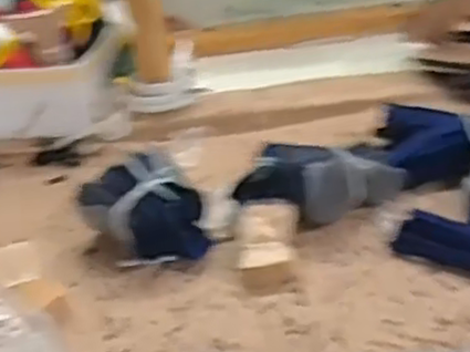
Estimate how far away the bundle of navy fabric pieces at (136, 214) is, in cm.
78.2
